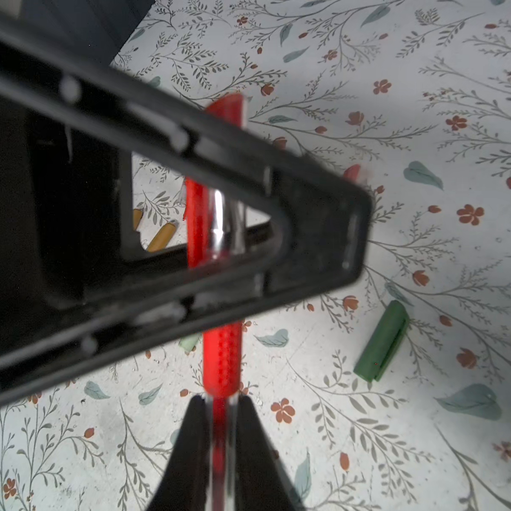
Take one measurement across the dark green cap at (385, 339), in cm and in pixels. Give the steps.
True span ~ 5.7 cm
Edges: (364, 380), (403, 306)
Span in the image = sqrt((403 - 364)**2 + (380 - 306)**2) = 84 px
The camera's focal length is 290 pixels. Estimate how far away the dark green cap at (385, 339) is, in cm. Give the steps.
Depth = focal length * true span / span in the image = 290 * 5.7 / 84 = 19.7 cm
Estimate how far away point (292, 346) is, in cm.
23.0
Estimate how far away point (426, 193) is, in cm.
23.4
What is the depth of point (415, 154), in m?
0.248
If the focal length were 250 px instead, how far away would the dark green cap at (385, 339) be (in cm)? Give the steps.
Depth = focal length * true span / span in the image = 250 * 5.7 / 84 = 17.0 cm
